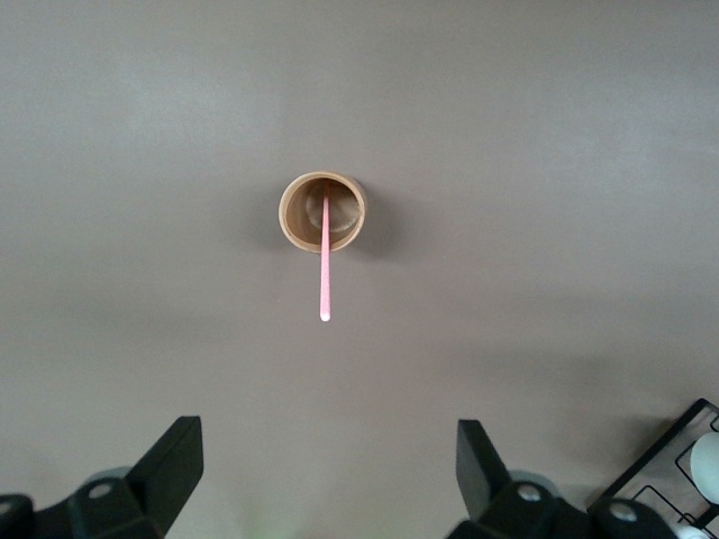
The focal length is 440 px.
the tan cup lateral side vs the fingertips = left
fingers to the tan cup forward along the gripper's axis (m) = 0.332
